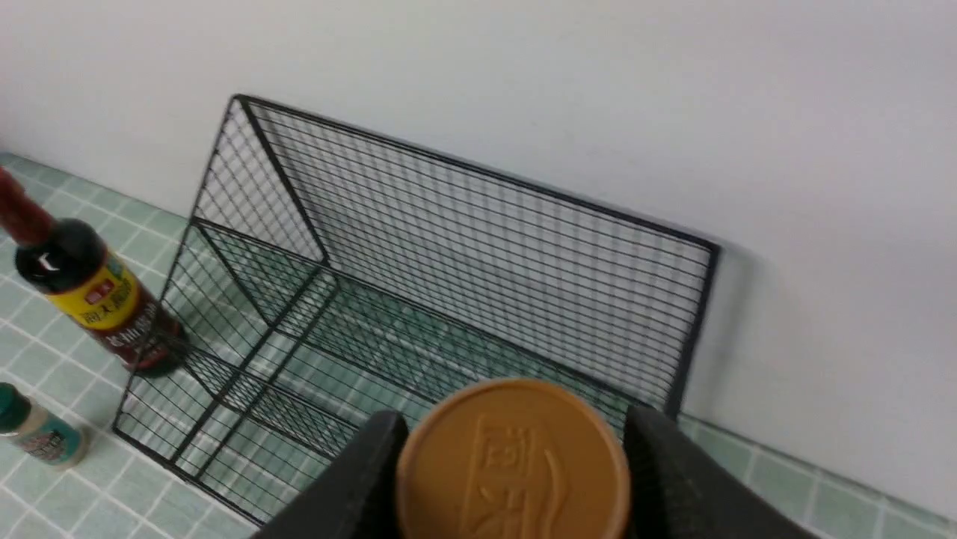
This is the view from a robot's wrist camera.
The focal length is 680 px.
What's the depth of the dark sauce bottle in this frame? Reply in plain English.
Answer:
Approximately 52.3 centimetres.
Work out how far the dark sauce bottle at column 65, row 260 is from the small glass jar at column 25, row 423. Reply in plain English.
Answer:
Best guess: 16.4 centimetres.
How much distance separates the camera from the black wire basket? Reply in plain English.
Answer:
74.1 centimetres.
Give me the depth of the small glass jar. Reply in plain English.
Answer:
About 57.8 centimetres from the camera.
